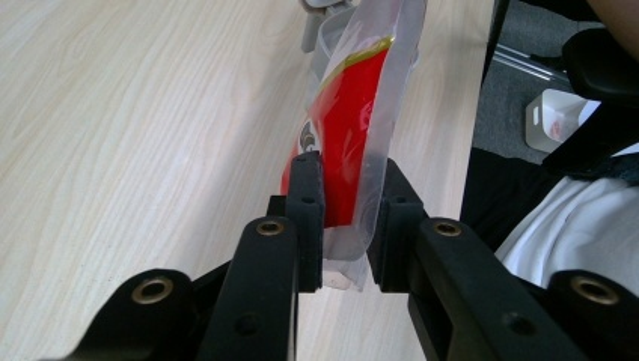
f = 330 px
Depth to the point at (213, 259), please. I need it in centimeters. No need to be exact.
Around 29 cm.
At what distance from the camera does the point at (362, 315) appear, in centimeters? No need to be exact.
Roughly 29 cm from the viewpoint.
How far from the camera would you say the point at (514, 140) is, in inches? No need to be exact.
The depth is 45 in.
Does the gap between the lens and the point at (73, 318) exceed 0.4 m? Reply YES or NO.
NO.
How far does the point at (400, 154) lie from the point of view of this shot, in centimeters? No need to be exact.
35 cm, roughly.
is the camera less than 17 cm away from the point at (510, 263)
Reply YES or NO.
NO.
